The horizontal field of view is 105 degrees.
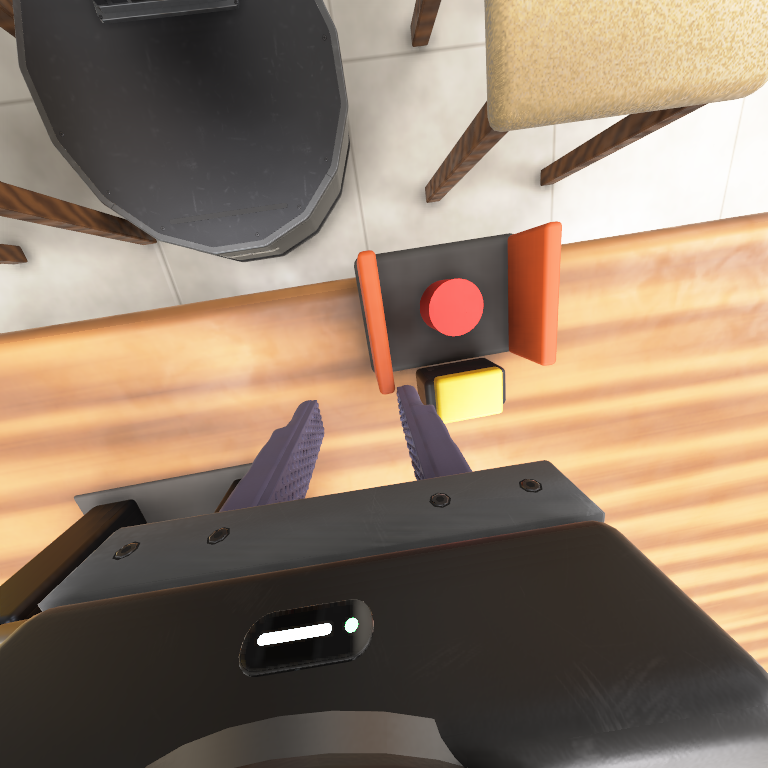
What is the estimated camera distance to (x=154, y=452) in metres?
0.244

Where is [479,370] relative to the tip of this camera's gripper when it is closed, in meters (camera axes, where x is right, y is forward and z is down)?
(0.077, 0.004, -0.026)

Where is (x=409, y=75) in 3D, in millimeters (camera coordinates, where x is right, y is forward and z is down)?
(69, 782, -831)

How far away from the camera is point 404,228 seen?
2.943 ft

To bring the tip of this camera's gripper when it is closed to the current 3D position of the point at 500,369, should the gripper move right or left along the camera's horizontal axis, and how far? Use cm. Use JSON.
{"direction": "right", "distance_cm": 9.0}

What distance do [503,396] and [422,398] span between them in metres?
0.055

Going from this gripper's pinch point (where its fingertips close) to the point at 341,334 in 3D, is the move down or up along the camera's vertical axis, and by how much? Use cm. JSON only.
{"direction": "up", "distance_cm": 5.6}

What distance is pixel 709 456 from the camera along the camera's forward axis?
30.7cm

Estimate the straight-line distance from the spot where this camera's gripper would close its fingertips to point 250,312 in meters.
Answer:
0.115

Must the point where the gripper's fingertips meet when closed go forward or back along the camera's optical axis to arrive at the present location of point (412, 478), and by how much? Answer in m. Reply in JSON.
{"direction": "forward", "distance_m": 0.093}

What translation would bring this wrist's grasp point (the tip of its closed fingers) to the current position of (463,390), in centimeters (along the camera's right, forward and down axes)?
(6.6, 0.2, -1.3)

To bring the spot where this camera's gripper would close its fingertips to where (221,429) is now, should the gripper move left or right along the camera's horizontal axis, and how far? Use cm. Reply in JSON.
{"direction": "left", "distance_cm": 12.1}

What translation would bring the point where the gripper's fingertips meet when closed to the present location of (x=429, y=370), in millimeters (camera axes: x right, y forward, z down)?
(48, 26, -27)

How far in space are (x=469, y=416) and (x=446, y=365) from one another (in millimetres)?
43

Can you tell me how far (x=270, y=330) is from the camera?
8.75 inches

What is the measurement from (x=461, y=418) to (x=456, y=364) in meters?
0.043

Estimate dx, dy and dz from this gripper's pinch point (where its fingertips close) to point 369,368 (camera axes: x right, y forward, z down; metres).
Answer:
(0.003, 0.055, -0.030)

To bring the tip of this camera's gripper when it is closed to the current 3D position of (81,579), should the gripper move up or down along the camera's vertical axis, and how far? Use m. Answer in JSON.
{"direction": "down", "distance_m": 0.023}

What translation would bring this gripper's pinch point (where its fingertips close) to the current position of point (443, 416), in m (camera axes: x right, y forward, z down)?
(0.054, 0.006, 0.005)

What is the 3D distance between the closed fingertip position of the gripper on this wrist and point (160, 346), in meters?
0.162
